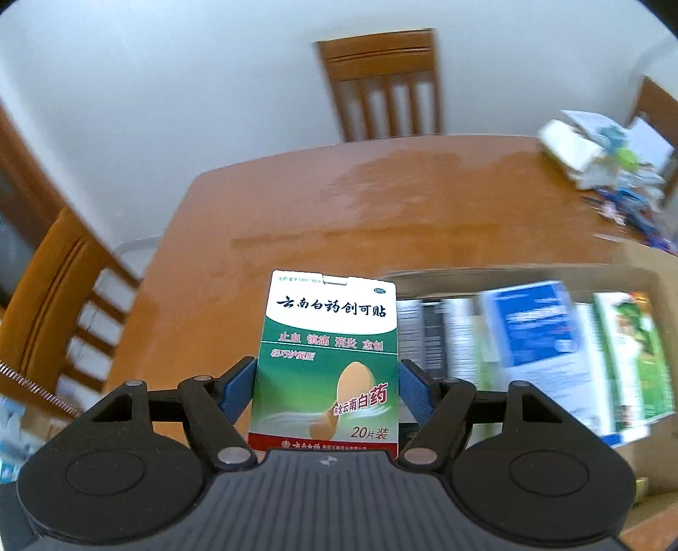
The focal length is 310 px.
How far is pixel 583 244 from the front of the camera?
0.33m

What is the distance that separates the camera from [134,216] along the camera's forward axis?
4.997ft

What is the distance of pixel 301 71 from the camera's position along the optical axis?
87.5 centimetres

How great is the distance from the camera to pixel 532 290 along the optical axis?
0.690 feet

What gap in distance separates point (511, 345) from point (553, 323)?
0.04 meters

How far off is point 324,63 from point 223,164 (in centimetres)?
63.3

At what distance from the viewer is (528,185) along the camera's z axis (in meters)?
0.41

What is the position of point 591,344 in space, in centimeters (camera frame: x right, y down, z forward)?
(23.3, 4.7, 20.5)

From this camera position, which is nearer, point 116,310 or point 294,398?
point 294,398

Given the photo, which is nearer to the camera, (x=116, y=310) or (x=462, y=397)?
(x=462, y=397)

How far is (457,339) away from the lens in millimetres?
223

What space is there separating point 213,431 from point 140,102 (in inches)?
55.71

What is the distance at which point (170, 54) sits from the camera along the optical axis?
796 millimetres

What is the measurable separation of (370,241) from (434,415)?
0.35 metres

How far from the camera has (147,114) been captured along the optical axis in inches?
39.56

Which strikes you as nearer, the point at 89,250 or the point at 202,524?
the point at 202,524

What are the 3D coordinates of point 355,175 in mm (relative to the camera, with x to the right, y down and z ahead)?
(44, -190, 492)

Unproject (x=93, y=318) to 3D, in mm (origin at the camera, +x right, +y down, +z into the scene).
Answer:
(-1430, 161, 1529)

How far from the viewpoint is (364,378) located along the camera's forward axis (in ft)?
0.41

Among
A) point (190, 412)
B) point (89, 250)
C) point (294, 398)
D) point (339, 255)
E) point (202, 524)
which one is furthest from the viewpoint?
point (89, 250)

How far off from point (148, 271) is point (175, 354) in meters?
0.18

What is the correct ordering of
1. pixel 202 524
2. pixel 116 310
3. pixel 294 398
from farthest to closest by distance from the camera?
pixel 116 310 > pixel 294 398 > pixel 202 524

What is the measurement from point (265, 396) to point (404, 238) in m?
0.32
